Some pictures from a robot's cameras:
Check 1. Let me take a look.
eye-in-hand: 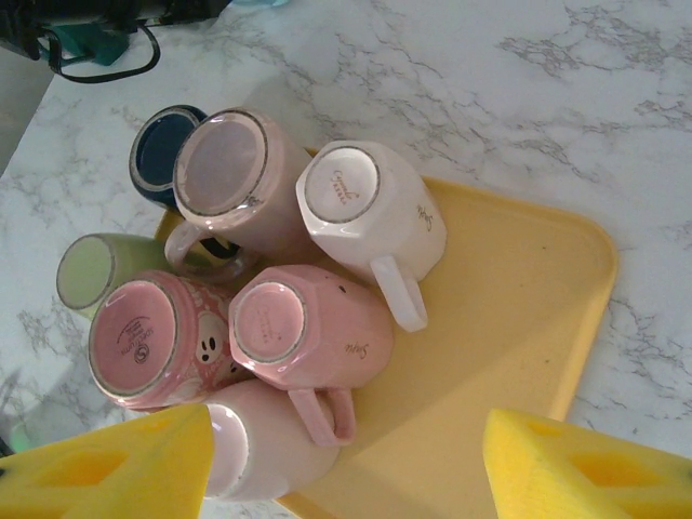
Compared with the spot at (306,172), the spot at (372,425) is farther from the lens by 6.1 cm.
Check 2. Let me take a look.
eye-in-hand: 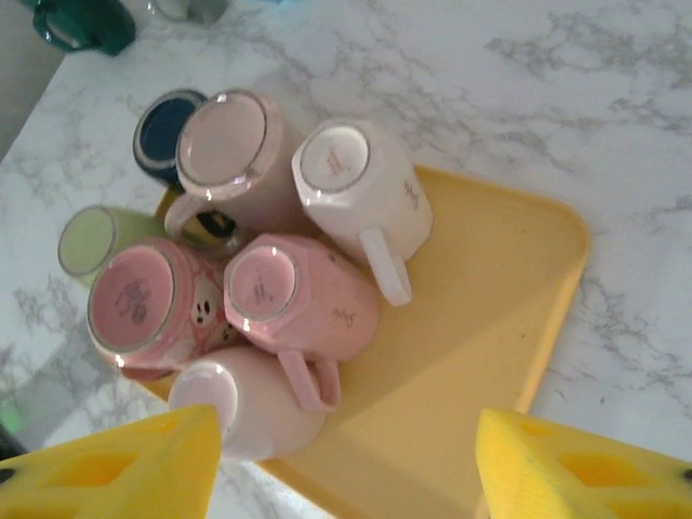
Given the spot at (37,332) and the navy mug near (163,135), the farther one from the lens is the spot at (37,332).
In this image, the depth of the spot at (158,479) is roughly 6.6 cm.
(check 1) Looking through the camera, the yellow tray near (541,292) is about 29.0 cm away.
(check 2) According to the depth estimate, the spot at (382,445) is 31.0 cm from the camera.
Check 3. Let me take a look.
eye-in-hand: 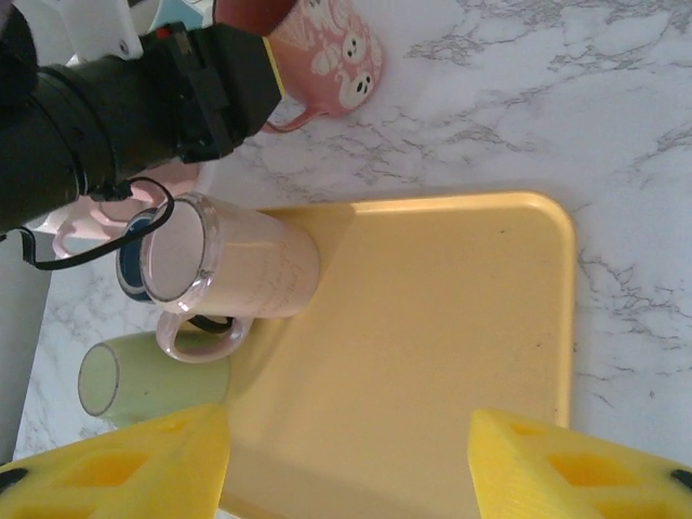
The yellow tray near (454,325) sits 29.5 cm from the camera.
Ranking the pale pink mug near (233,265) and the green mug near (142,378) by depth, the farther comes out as the green mug.
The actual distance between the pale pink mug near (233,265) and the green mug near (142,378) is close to 13.5 cm.
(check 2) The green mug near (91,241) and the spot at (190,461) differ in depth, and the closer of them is the spot at (190,461).
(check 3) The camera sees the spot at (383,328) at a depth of 32.4 cm.
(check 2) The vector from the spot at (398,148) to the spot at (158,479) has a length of 23.9 cm.
